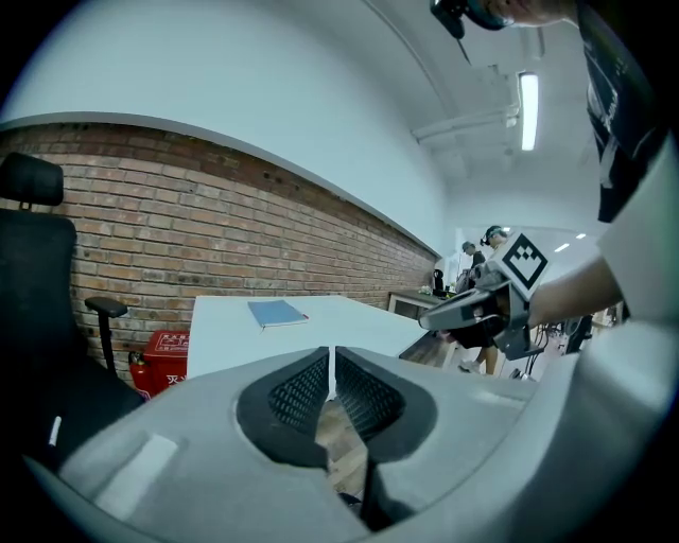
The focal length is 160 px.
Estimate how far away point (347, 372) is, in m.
0.09
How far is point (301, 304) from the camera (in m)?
0.71
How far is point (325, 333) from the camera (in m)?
0.45
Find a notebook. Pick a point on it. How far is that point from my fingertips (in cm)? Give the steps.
Where the fingertips would meet: at (346, 341), depth ≈ 11.0 cm
Notebook: at (279, 314), depth ≈ 51.4 cm
Ahead = object depth − fingertip depth = 51.4 − 11.0 = 40.4 cm
Right of the fingertips ≈ -19.7 cm
Down from the fingertips ≈ 10.4 cm
Distance = √(ahead² + right² + down²) = √(40.4² + (-19.7)² + 10.4²) = 46.1 cm
